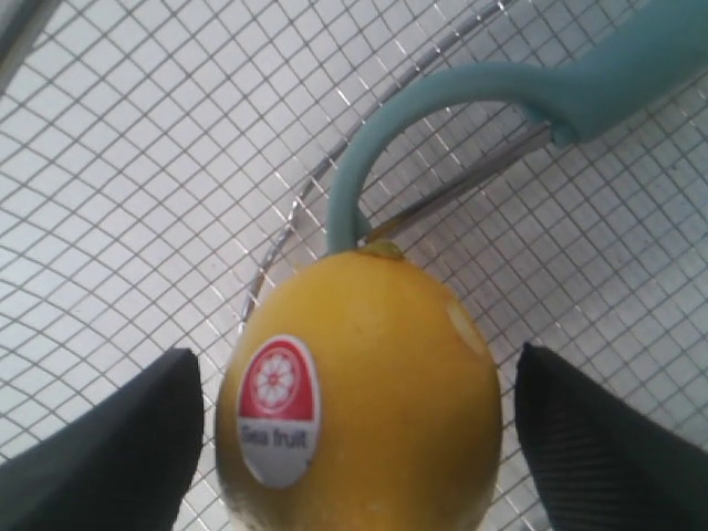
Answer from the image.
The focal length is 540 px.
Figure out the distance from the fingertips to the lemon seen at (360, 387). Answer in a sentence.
It's 0.032 m.
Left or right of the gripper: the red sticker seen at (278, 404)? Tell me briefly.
Left for the red sticker seen at (278, 404).
